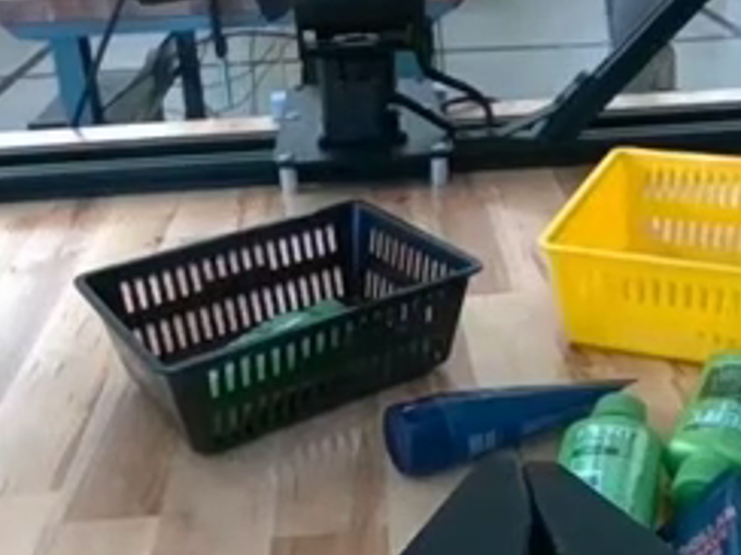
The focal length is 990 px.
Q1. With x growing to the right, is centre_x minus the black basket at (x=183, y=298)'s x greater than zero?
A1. yes

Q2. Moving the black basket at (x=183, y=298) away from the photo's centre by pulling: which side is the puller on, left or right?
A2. left

